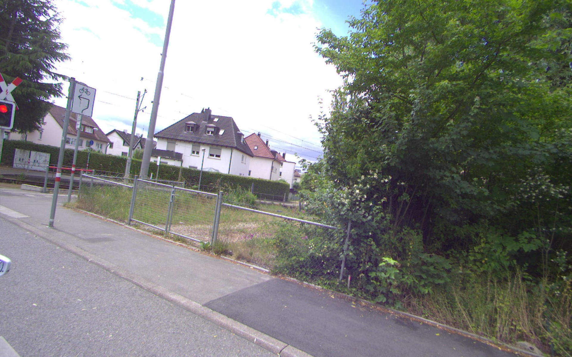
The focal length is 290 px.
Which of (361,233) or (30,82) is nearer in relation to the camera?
(361,233)

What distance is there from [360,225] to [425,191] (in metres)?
1.42

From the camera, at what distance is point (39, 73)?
22763mm

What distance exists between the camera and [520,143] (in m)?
4.31

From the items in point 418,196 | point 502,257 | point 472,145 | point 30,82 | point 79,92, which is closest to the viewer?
point 502,257

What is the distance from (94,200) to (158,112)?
6199 mm

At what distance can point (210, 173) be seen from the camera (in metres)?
30.0

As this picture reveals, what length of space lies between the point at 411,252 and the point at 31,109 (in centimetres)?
2971

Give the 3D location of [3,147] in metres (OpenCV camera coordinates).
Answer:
(-20.63, -2.75, 21.35)

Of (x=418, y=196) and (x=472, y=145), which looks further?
(x=418, y=196)

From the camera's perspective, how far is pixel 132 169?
25903 mm

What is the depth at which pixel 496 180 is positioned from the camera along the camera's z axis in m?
6.20

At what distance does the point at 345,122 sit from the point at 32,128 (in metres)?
27.5

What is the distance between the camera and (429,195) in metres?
4.79

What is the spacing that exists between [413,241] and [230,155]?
37481 mm

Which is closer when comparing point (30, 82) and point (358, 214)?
point (358, 214)

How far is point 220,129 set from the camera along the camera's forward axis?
42729 millimetres

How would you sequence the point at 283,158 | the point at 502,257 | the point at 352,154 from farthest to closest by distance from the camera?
the point at 283,158 → the point at 352,154 → the point at 502,257

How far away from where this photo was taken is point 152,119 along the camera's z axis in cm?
1323

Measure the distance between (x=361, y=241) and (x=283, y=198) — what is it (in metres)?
32.0

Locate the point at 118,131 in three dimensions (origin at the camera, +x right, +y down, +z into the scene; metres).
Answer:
(-39.61, -12.34, 68.99)

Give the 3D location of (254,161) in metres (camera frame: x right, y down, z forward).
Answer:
(-6.18, -4.56, 55.62)

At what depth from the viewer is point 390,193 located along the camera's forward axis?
4607 mm
